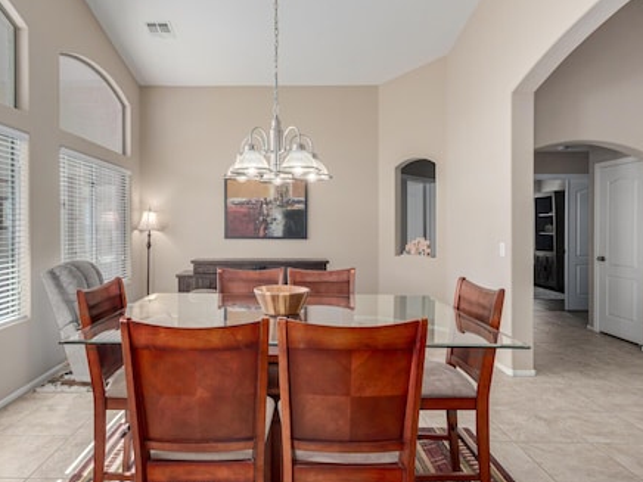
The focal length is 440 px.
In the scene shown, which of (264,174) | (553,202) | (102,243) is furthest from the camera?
(553,202)

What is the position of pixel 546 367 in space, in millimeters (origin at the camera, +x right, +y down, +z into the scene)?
(2020, 1148, 4294)

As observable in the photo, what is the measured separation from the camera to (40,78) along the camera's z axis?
10.9 ft

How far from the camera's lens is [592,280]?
19.7 ft

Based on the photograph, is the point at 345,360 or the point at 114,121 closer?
the point at 345,360

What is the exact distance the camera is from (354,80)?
5968 mm

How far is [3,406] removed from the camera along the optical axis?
291 cm

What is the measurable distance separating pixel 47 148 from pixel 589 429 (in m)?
4.46

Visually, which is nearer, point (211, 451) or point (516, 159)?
point (211, 451)

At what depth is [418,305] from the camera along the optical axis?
2.66 meters

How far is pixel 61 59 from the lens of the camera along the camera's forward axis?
3805mm

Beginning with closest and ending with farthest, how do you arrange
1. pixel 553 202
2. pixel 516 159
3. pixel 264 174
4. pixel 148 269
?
pixel 264 174
pixel 516 159
pixel 148 269
pixel 553 202

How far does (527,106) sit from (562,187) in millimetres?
5663

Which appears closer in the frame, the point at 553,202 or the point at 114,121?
the point at 114,121

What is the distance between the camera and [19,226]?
125 inches

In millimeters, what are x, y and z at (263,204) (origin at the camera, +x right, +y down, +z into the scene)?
(-820, -512, 6057)

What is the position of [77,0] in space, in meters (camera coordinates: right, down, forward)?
(-2.32, -2.28, 3.94)

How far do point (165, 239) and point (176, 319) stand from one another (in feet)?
13.3

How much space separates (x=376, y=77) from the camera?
5911mm

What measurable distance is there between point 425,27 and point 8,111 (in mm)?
4069

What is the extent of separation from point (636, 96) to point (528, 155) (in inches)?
66.8

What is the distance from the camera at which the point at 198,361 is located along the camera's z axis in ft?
4.45

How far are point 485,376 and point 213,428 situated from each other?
122cm
